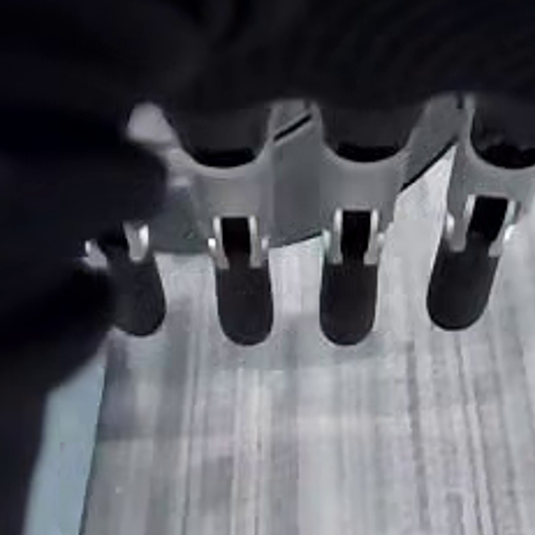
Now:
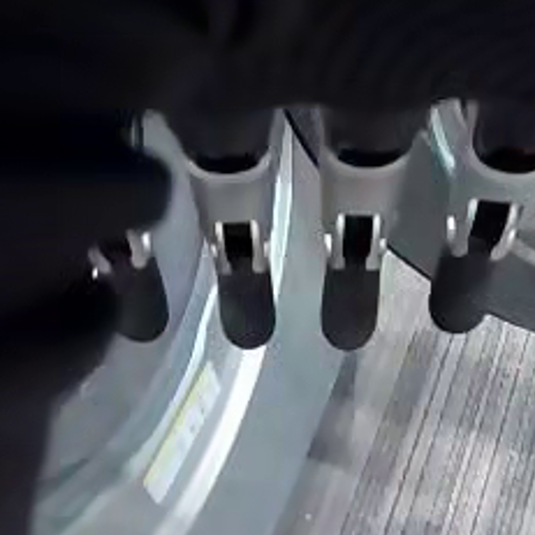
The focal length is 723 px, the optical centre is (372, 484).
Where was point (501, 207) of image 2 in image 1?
on the gripper
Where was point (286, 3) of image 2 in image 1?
on the gripper
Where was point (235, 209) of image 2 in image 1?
on the gripper
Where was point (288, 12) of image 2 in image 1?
on the gripper
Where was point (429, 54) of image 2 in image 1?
on the gripper
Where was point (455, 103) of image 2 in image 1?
on the gripper
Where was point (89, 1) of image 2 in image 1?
on the gripper
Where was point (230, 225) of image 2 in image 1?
on the gripper
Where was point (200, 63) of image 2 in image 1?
on the gripper
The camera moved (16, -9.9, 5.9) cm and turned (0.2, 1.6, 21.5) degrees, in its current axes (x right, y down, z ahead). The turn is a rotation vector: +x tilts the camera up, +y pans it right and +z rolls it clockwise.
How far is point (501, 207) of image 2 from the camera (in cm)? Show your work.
In image 1: it moves with the camera, so can't triangulate
Estimated depth ≈ 15.4 cm
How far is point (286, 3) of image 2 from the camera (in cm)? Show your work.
In image 1: it moves with the camera, so can't triangulate
Estimated depth ≈ 6.8 cm
